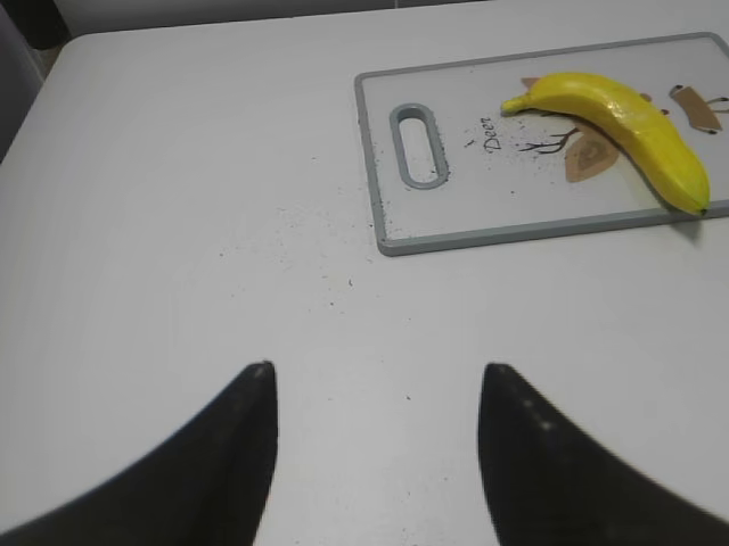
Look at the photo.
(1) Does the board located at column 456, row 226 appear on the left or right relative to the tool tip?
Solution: right
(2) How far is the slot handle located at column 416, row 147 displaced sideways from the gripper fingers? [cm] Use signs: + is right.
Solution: 4.0
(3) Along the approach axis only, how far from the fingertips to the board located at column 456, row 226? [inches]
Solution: 12.1
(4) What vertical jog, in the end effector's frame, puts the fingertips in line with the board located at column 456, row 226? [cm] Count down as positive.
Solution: 5.8
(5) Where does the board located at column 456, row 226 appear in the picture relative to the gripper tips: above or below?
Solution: above
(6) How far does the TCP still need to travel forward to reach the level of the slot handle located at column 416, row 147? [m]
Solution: 0.390
